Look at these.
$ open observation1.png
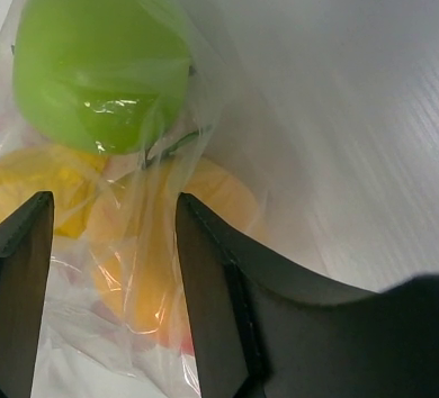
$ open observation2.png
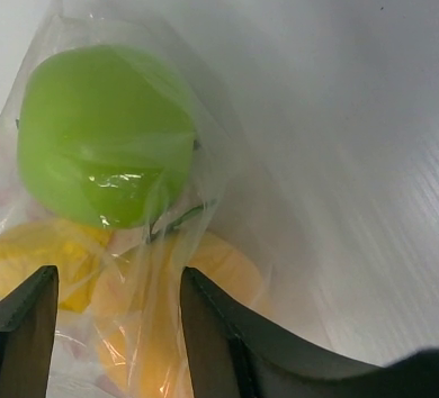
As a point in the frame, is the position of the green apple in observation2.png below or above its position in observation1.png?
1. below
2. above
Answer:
1. below
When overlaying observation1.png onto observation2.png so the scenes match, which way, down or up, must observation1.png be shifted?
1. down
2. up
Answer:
1. down
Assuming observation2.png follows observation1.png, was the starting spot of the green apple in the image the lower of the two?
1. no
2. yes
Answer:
1. no
